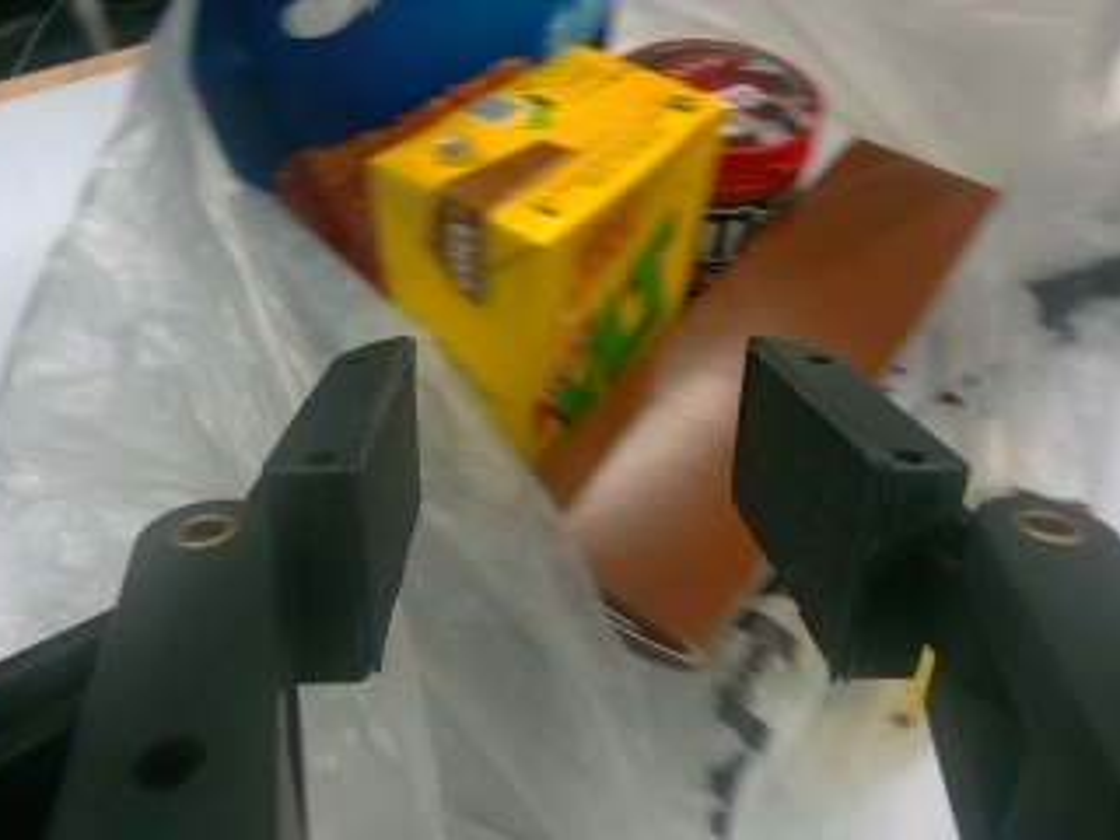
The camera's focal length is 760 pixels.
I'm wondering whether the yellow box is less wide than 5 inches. Yes
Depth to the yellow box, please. 5.0 inches
